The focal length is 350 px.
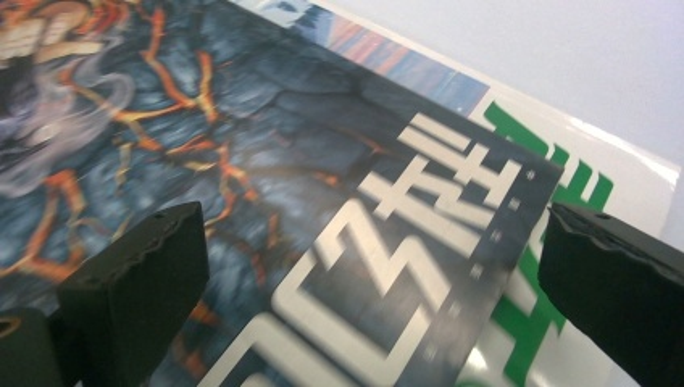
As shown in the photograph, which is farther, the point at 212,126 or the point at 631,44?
the point at 631,44

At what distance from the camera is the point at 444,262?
10.2 cm

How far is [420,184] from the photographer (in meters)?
0.11

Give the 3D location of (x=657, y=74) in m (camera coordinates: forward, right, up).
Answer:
(0.169, 0.153, 0.057)

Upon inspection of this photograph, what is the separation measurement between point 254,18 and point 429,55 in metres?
0.08

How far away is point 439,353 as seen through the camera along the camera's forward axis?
90mm

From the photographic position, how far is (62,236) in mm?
108

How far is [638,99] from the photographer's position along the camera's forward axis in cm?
16.1

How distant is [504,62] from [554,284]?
134 millimetres

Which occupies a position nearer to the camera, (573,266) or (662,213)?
(573,266)

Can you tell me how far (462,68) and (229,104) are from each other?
9.9 centimetres

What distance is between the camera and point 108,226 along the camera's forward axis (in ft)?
0.36

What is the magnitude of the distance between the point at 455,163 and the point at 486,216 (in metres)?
0.02

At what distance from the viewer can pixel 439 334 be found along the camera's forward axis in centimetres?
9.3

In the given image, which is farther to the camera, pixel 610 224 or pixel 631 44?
pixel 631 44

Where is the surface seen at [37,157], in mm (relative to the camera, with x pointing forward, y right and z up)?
(122, -107, 12)

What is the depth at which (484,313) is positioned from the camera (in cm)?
9.5

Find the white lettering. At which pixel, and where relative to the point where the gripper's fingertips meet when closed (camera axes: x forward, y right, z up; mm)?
(386, 266), offset (-11, 4, -15)
